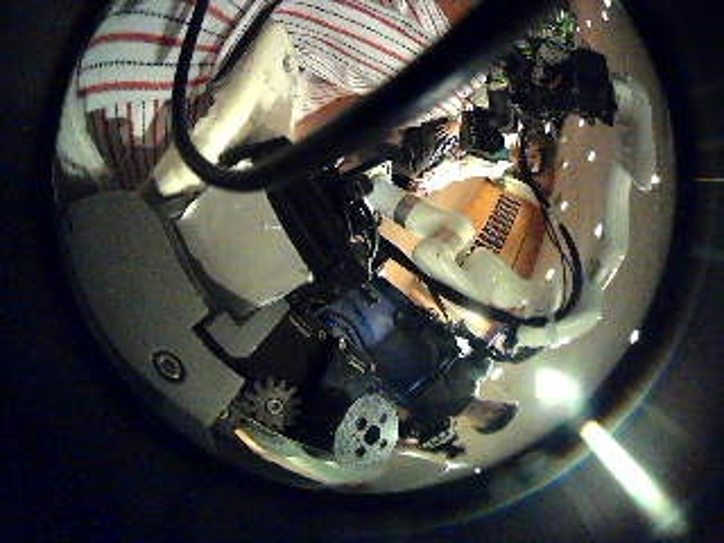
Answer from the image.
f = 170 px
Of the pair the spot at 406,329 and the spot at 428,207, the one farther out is the spot at 406,329.
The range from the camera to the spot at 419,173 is 98.6 centimeters.
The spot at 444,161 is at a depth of 97.8 centimeters.
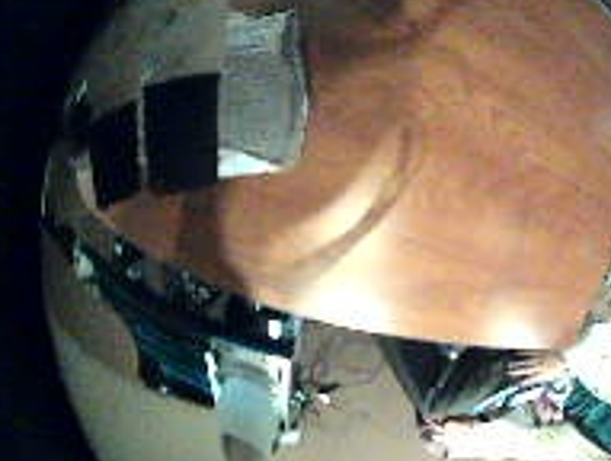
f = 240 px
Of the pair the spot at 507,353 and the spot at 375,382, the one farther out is the spot at 375,382.
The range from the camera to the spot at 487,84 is 18.8 centimeters.
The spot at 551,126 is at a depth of 17.0 centimeters.
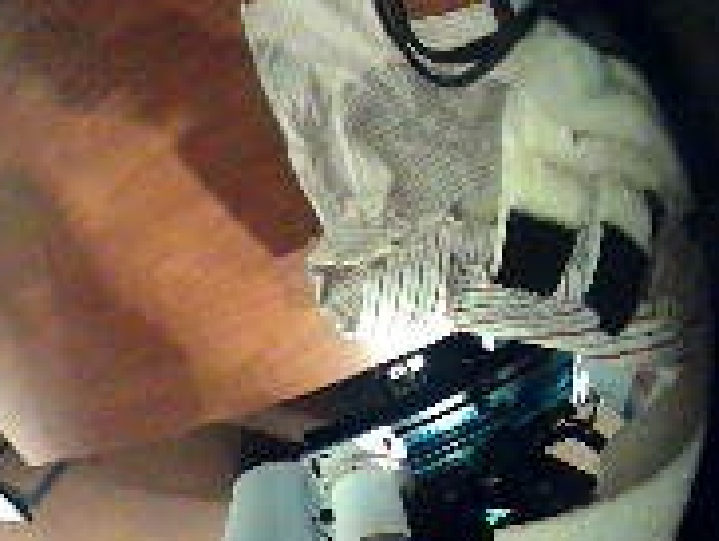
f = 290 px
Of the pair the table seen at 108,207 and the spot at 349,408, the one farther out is the spot at 349,408.
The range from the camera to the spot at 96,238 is 20.3 centimeters.
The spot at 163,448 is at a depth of 100.4 centimeters.
